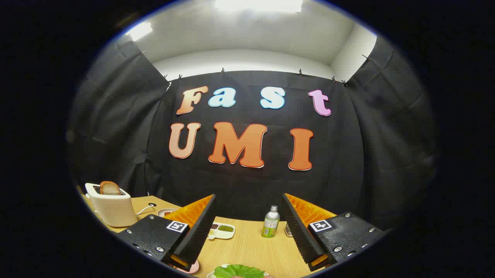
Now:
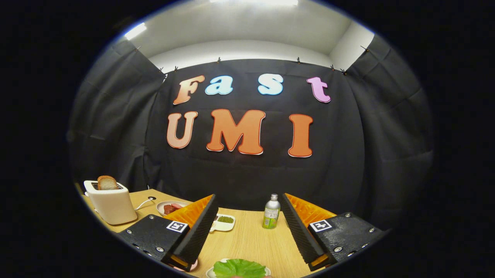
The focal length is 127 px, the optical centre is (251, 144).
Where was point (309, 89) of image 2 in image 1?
[310, 102]
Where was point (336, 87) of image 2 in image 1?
[337, 99]
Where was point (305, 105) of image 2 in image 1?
[306, 119]
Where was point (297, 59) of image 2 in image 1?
[299, 71]
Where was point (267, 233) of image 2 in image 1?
[266, 241]
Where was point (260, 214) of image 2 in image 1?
[260, 224]
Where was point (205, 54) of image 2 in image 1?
[209, 63]
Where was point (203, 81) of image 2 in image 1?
[207, 92]
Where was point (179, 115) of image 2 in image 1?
[182, 125]
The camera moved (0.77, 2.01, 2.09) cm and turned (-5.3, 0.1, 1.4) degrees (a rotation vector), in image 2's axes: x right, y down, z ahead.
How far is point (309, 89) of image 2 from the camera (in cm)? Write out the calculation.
Match in image 1: (310, 102)
Lens distortion: too large to triangulate
Estimated depth ~ 84.7 cm
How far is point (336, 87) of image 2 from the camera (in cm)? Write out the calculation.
Match in image 1: (337, 99)
Lens distortion: too large to triangulate
Estimated depth ~ 83.3 cm
